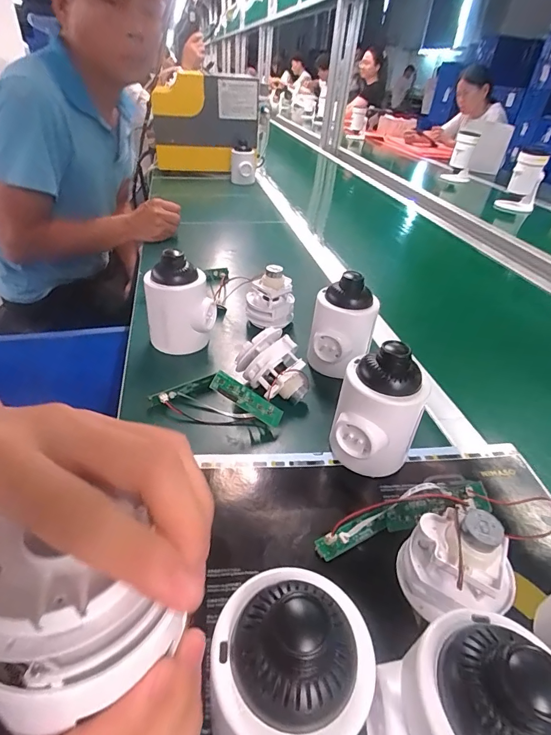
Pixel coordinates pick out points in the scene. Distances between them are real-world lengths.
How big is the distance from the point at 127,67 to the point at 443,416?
2.643 ft

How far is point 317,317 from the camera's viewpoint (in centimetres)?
46.3

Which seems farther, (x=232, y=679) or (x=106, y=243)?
(x=106, y=243)

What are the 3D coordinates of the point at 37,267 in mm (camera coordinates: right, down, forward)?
(-543, -228, 900)

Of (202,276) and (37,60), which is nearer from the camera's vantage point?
(202,276)

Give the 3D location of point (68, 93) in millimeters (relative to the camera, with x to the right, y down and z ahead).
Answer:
(-370, -489, 705)

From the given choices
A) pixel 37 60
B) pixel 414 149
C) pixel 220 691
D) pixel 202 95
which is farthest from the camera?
pixel 414 149

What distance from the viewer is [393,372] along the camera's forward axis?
1.079 ft

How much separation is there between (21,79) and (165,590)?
0.847 metres

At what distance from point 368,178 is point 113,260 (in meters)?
1.042

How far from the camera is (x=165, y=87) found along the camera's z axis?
1317mm

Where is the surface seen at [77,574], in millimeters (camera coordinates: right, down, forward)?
(-64, 67, 128)

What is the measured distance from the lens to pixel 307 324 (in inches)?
31.42

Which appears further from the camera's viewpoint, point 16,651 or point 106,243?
point 106,243

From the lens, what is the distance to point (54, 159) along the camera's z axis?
69.3cm

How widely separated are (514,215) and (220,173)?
956 millimetres

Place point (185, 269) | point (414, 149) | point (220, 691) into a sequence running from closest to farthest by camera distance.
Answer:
point (220, 691) < point (185, 269) < point (414, 149)

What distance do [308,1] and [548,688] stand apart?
2414 mm

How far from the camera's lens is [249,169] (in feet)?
4.247

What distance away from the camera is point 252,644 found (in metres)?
0.167

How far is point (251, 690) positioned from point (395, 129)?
9.253 feet

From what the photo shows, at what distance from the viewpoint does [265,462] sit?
0.378 meters

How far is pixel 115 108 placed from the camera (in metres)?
0.862
